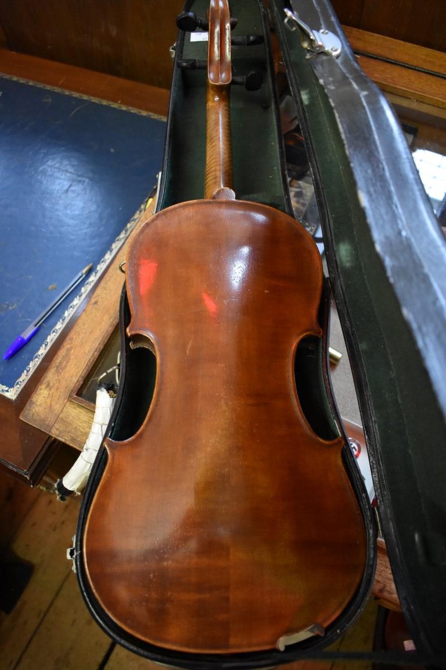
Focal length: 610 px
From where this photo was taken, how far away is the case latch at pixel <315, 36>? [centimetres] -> 62.0 cm
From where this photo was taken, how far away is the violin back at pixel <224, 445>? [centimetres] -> 45.2 cm
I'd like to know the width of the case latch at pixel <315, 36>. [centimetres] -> 2.4 cm
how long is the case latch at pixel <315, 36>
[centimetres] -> 7.1 cm
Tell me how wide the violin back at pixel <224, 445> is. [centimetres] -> 17.4 cm
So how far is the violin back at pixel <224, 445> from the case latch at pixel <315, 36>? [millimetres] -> 429 mm
